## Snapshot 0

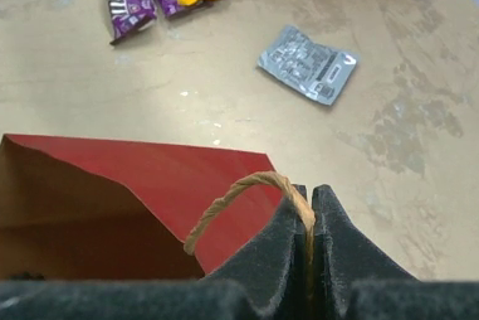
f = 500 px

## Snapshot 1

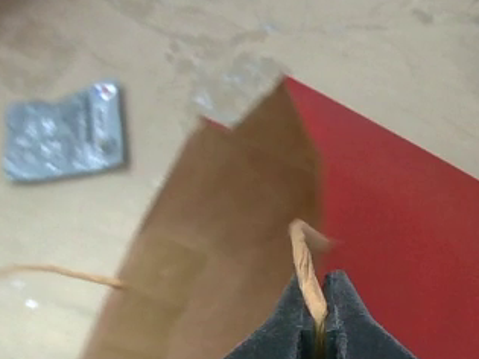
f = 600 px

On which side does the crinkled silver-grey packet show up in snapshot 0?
right
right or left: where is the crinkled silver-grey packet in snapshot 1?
left
